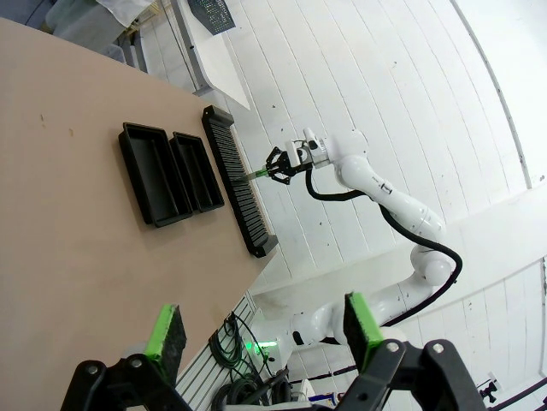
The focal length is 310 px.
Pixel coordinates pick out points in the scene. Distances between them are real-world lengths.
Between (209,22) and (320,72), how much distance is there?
35.93 inches

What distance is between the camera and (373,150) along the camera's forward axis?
193.2 centimetres

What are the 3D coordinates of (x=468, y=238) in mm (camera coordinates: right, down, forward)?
(1288, 190, 1748)

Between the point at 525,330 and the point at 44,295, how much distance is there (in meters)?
2.731

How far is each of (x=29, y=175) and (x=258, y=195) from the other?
1887 millimetres

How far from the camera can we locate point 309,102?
2.021 m

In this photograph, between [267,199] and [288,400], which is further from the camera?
[267,199]

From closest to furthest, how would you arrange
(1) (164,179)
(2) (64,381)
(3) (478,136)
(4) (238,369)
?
1. (2) (64,381)
2. (1) (164,179)
3. (4) (238,369)
4. (3) (478,136)

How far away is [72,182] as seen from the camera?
1.183 ft

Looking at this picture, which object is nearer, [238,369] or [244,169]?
[238,369]

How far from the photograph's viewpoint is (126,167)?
1.603 ft

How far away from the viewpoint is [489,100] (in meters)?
1.651

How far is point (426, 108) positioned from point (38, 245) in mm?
2109

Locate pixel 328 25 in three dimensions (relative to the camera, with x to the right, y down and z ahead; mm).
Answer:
(397, -1313, 1916)

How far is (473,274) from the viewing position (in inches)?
68.89

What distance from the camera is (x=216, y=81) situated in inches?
47.96

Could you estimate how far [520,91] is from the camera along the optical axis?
1559 mm

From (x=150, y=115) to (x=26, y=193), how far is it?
38.5cm

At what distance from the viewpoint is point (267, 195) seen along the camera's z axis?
215.4 centimetres

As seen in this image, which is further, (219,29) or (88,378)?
(219,29)

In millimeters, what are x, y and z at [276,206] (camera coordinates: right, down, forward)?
(25, -19, 2143)

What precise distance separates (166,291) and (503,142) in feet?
7.143

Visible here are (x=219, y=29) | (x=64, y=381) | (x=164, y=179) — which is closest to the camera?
(x=64, y=381)
